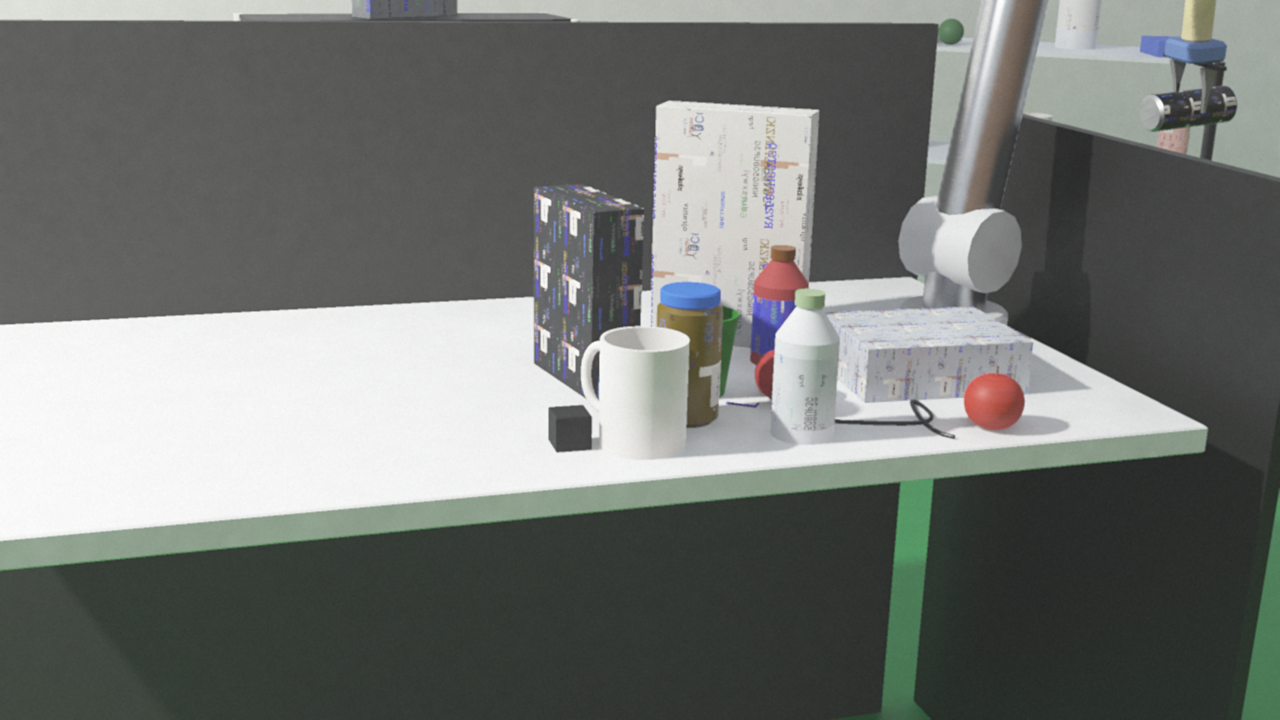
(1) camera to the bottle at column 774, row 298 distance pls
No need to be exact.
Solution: It's roughly 1.7 m from the lens.
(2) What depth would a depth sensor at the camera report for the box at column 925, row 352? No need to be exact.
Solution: Estimated at 1.6 m.
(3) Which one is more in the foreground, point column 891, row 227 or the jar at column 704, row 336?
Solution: The nearer one is the jar at column 704, row 336.
